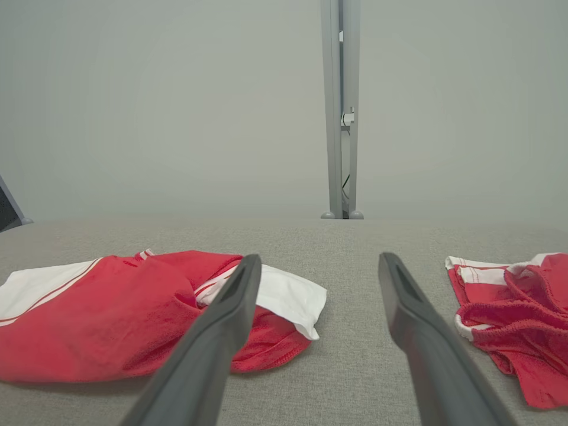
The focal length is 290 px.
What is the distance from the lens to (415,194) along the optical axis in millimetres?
721

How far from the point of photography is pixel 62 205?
921 mm

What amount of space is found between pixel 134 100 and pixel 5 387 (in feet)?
2.117

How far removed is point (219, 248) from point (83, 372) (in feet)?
0.710

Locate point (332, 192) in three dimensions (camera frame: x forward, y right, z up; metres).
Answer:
(0.768, 0.127, 0.054)

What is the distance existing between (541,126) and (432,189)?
0.264 metres

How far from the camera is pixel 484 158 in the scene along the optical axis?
63.8cm

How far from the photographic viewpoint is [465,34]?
540mm

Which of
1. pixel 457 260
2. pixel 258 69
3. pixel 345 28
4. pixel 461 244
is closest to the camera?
pixel 457 260

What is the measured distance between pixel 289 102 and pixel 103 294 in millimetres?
544

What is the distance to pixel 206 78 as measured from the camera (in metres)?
0.684

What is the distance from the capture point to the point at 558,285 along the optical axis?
0.242 metres

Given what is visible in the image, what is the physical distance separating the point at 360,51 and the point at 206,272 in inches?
21.76

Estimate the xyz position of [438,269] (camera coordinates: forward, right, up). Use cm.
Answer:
(32.7, 17.9, -6.6)

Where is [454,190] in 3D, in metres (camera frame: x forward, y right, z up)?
(0.690, 0.422, 0.057)

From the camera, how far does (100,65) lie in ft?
2.319

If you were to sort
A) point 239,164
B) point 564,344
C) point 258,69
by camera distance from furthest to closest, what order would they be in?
point 239,164
point 258,69
point 564,344

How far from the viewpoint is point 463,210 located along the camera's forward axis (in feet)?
2.325

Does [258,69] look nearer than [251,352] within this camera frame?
No

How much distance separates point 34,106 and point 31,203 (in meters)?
0.316

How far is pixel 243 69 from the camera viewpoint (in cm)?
66.2

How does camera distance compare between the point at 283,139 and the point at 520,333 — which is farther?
the point at 283,139
